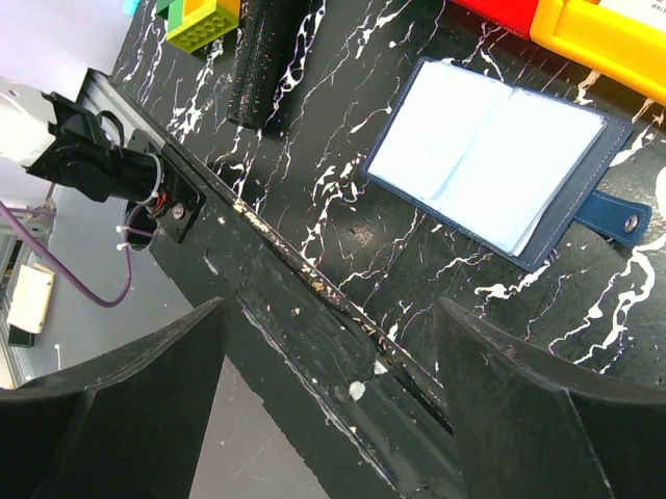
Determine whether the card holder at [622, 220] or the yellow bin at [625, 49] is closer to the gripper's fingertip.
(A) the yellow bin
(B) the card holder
(B) the card holder
